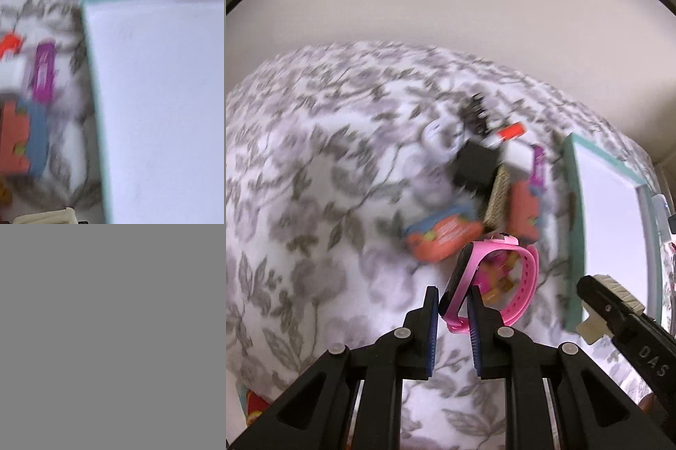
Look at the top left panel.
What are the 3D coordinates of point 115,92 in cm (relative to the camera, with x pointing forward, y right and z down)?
(22.6, 0.3, -1.8)

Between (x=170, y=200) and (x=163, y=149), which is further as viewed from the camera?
(x=163, y=149)

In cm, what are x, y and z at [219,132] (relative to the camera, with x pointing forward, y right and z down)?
(19.8, 9.2, 1.2)

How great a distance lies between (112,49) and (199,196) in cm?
16.2

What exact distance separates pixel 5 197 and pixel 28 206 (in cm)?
2.0

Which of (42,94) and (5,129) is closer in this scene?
(5,129)

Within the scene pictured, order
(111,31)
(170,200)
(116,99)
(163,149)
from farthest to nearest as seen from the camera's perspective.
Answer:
(111,31) > (116,99) > (163,149) > (170,200)

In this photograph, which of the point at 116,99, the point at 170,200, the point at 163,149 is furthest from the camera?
the point at 116,99

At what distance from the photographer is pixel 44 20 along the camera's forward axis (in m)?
0.300

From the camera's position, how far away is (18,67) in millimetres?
229

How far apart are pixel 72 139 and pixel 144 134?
6.0 centimetres

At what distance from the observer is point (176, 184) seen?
0.179 m

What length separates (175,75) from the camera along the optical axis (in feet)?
0.758

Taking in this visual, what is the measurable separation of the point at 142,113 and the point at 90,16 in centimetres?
14.3

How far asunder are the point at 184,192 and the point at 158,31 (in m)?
0.169

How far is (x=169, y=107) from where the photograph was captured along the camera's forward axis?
213mm

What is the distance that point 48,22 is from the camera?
11.66 inches

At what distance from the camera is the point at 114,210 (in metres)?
0.173

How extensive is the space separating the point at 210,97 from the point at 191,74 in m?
0.029

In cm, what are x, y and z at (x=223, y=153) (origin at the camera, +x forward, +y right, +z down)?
(18.9, 9.3, 2.8)

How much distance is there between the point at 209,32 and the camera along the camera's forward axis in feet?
0.854

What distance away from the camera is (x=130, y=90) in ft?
0.740
